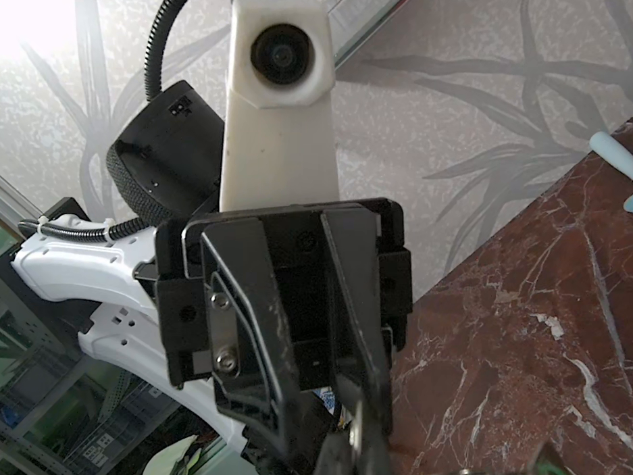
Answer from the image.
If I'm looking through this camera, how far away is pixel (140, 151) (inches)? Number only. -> 9.4
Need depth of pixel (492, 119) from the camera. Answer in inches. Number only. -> 26.7
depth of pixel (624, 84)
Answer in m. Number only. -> 0.641
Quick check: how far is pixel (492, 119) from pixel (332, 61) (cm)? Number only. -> 59.2
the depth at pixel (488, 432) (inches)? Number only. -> 17.6
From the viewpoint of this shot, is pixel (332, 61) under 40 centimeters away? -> Yes
